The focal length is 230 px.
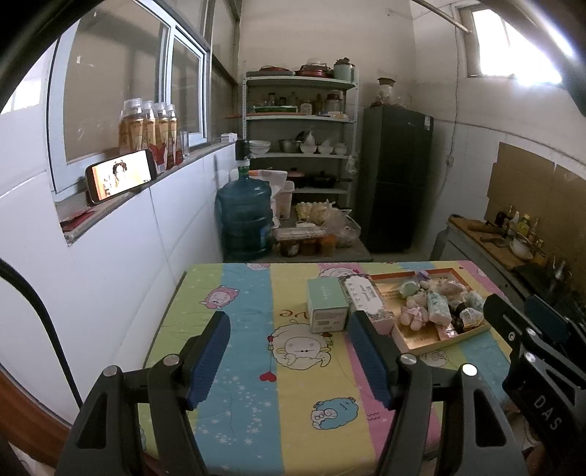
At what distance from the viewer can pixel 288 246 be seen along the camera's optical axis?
115.4 centimetres

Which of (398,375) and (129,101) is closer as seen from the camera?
(398,375)

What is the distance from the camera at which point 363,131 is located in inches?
76.10

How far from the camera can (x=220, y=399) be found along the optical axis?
0.290 m

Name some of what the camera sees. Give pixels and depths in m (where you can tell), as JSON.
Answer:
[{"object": "dark fridge", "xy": [397, 179], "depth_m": 1.799}, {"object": "shallow cardboard tray", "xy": [423, 343]}, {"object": "blue water jug", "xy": [244, 220]}, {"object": "shelf rack", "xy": [300, 155], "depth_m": 1.837}, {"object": "lit phone", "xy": [121, 176], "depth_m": 0.301}, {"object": "flowered tissue box", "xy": [366, 298], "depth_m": 0.408}]

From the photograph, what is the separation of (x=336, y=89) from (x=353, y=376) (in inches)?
92.06

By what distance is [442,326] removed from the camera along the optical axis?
1.230 feet

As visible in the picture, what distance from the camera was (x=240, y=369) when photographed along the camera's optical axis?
34.0 centimetres

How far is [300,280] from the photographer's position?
0.550m

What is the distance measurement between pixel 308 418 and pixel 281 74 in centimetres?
212.8

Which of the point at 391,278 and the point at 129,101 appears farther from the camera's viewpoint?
the point at 391,278

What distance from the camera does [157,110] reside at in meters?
0.377

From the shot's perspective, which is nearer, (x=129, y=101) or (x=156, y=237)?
(x=129, y=101)

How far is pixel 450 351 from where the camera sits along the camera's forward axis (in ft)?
1.118

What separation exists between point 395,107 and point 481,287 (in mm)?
1666

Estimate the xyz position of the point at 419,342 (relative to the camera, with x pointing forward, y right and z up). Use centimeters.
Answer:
(37.1, 25.6, -17.1)

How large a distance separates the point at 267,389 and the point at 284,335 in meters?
0.115

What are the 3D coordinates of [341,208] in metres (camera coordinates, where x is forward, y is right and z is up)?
(2.147, 0.499, 0.473)
